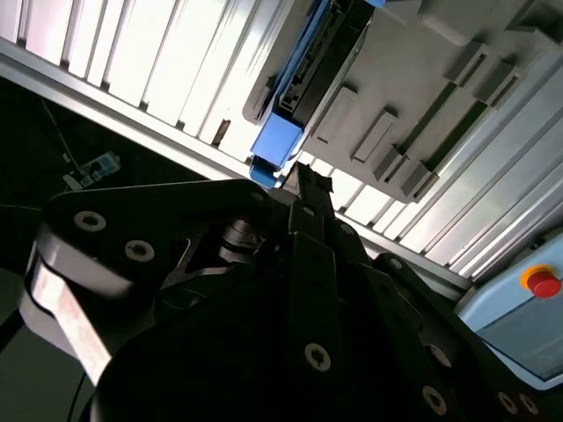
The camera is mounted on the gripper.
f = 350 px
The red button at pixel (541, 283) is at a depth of 37.3 centimeters.
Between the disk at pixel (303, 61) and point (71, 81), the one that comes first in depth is the disk at pixel (303, 61).
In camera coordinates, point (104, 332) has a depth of 6.6 centimeters.
